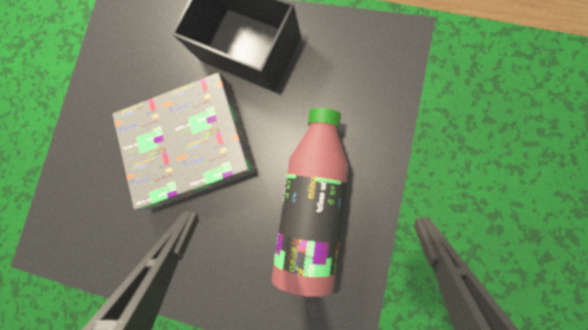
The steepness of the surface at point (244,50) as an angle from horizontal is 0 degrees.
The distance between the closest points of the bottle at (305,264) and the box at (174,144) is 3.8 cm.
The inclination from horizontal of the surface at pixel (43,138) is 0 degrees.
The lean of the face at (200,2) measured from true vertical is 0 degrees.
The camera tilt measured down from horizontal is 79 degrees.
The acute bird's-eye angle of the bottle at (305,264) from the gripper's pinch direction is 83 degrees.
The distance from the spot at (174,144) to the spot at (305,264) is 17.1 cm.
